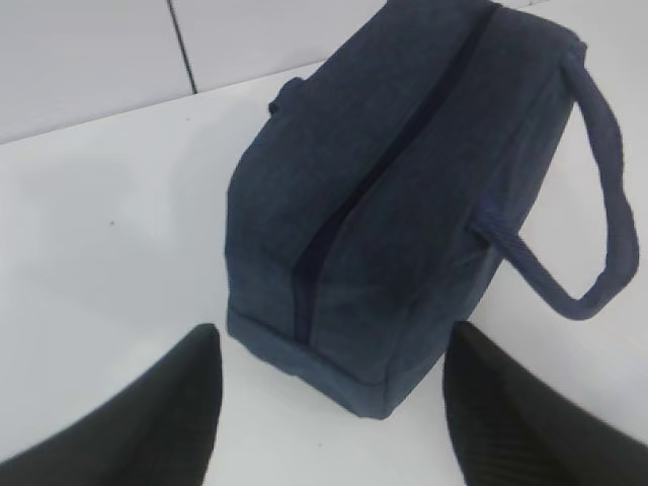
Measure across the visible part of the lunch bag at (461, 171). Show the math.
Actual size ~ 19.6 cm
Endpoints: (229, 285), (606, 101)
Apparent size = sqrt((606 - 229)**2 + (285 - 101)**2) = 420 px
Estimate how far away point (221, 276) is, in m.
0.341
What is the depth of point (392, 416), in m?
0.300
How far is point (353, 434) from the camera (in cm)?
29.2
